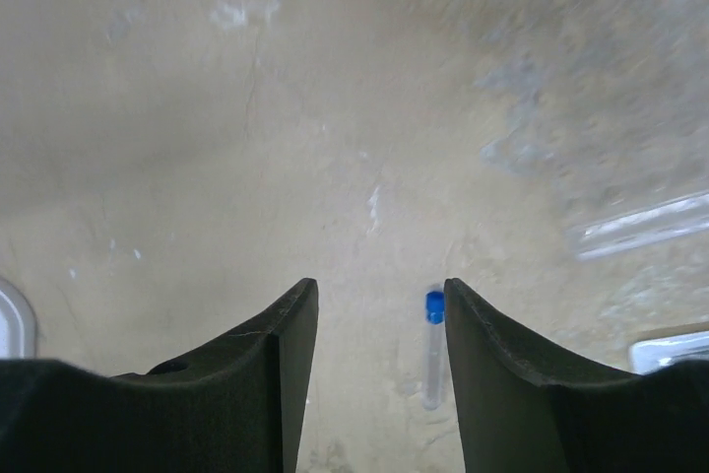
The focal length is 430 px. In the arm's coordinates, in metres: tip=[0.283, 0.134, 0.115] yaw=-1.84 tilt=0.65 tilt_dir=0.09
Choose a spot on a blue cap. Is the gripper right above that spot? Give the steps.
Blue cap: at (433, 296)
Going straight down, the gripper lands at: (430, 218)
Gap right in the picture ≈ 0.003 m
Gap up in the picture ≈ -0.048 m
Picture right, in the arm's axes = (cos(yaw), sin(yaw)) = (cos(-1.84), sin(-1.84)) = (-0.266, -0.964)
Picture up, in the arm's axes = (-sin(yaw), cos(yaw)) = (0.964, -0.266)
Move = gap right × picture right + gap up × picture up = 0.003 × (-0.266, -0.964) + (-0.048) × (0.964, -0.266) = (-0.047, 0.010) m
New position = tip + move = (0.283, 0.134) + (-0.047, 0.010) = (0.236, 0.144) m
Distance to move = √((-0.047)² + 0.010²) = 0.048 m
Lined up (within 0.02 m)? 0.048 ≥ 0.02, so no
